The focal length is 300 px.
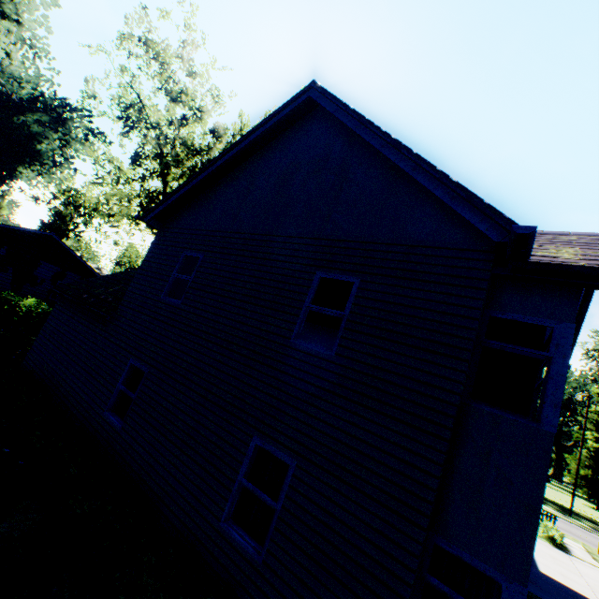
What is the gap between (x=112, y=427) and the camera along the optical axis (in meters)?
7.89

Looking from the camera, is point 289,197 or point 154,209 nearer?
point 289,197

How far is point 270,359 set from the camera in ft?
20.3

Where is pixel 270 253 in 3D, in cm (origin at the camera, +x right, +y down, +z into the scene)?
(-70, -114, 737)

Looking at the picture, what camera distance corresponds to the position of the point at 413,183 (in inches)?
239

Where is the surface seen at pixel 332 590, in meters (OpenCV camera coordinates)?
(0.47, 4.07, 4.20)

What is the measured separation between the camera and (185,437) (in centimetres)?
653

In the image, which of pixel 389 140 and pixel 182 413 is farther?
pixel 182 413

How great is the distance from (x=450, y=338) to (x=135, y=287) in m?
9.53

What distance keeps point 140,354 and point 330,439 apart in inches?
242

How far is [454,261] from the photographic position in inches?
199

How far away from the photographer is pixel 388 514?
4203mm

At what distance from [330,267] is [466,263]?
2.50 m

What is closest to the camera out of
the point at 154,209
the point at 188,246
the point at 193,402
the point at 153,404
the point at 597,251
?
the point at 597,251

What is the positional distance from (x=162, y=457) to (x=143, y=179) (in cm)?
2756

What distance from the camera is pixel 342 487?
15.2 ft

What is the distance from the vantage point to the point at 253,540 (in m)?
5.24

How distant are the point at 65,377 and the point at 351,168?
11.2 meters

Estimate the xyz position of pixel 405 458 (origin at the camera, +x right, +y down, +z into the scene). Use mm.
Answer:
(1545, 2307, 4355)

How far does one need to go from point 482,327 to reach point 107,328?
10.6 m

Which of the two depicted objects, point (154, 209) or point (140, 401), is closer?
point (140, 401)

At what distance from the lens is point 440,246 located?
529 centimetres

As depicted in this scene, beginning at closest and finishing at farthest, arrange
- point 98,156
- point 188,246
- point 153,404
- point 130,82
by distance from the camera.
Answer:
1. point 153,404
2. point 188,246
3. point 130,82
4. point 98,156
